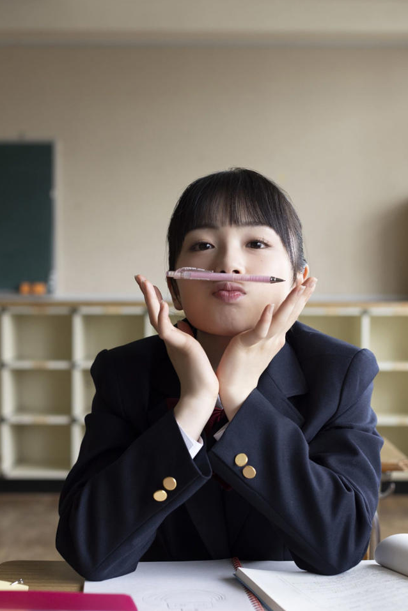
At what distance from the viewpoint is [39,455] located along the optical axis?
4.59m

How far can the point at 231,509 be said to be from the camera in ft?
3.56

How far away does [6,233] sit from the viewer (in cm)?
460

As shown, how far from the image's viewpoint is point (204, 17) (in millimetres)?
4314

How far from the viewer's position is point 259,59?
4.67 m

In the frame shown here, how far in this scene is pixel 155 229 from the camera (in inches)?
184

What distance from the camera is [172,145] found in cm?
466

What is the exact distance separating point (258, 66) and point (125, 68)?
924 millimetres

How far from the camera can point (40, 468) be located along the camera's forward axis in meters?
4.38

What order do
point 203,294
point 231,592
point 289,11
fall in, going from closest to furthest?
point 231,592
point 203,294
point 289,11

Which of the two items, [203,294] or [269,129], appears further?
[269,129]

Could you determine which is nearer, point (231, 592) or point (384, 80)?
point (231, 592)

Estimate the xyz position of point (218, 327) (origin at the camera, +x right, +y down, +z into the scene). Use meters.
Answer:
(0.02, 0.04, 1.07)

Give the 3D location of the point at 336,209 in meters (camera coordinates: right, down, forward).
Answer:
(0.92, -0.67, 4.67)

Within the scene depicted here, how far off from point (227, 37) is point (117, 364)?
3865 mm

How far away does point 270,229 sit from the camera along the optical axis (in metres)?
1.12

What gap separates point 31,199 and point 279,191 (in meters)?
3.72

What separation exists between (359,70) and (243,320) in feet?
13.4

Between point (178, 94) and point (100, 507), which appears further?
point (178, 94)

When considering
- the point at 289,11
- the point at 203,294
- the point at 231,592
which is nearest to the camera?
the point at 231,592

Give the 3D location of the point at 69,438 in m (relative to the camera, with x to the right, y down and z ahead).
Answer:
(-0.94, 0.93, 4.59)

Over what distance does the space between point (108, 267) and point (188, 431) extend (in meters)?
3.77

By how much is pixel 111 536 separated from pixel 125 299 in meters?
3.77
